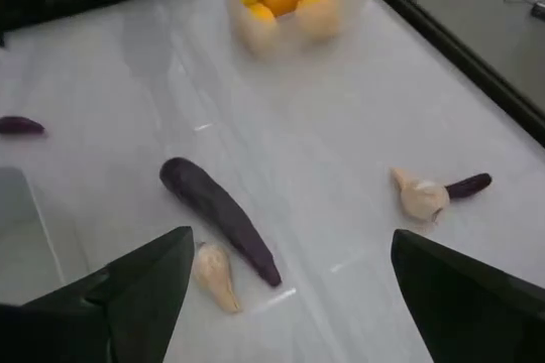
> In a NumPy image array indexed as img[row, col] with row 0 at the top, is the row index of the eggplant near column 218, row 217 smaller than that of the bulb near column 215, row 275?
yes
> If the items were numbered upward starting from the bottom of the picture, which of the eggplant near column 218, row 217 or the bulb near column 215, row 275 gets the smaller number?
the bulb
> Would pushing the eggplant near column 218, row 217 toward the gripper mean moving it rightward in the camera's view?
yes
